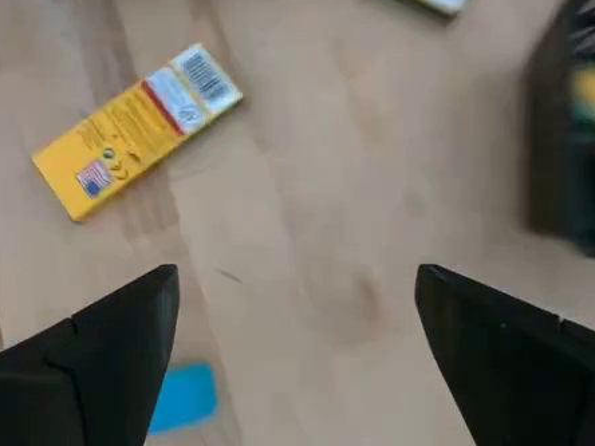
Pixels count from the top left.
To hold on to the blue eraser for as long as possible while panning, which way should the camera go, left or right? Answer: left
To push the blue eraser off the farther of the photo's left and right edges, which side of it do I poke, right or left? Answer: left
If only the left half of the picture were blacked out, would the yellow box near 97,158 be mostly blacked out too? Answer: yes
